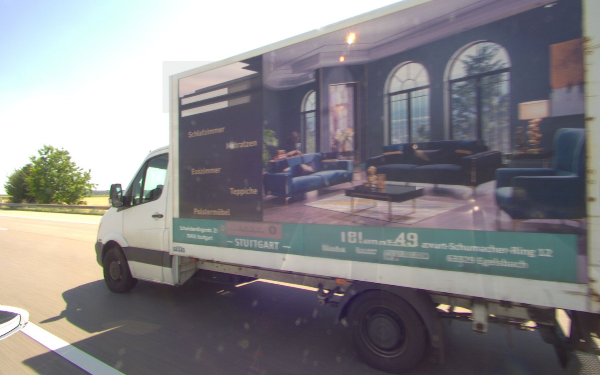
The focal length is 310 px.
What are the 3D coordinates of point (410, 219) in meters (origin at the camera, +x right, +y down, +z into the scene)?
(0.86, 0.20, 2.40)

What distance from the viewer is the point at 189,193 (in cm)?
412

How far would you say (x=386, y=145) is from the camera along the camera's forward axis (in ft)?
8.17

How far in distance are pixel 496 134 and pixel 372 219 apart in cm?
106

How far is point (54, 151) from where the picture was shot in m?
38.8

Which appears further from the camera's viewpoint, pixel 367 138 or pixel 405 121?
pixel 367 138

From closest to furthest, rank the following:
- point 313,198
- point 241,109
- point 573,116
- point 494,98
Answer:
point 573,116
point 494,98
point 313,198
point 241,109

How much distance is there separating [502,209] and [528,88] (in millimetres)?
789

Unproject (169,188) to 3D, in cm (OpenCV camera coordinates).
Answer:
(-181, -6, 424)

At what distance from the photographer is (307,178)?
289cm

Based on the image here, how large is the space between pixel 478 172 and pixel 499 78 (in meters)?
0.63

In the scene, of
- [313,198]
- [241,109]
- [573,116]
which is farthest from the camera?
[241,109]

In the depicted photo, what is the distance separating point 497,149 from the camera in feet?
6.96

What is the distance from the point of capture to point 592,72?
188 centimetres

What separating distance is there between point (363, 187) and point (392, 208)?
0.97 ft

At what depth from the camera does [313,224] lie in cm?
283

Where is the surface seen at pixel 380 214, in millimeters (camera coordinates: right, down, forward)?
(658, 167, 2515)

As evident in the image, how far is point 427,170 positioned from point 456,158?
0.22 metres

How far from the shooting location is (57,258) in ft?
24.5

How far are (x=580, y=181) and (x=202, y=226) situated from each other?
3546 mm

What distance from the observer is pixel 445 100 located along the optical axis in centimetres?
229

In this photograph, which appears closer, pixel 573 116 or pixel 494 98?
pixel 573 116

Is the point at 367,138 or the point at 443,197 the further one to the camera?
the point at 367,138
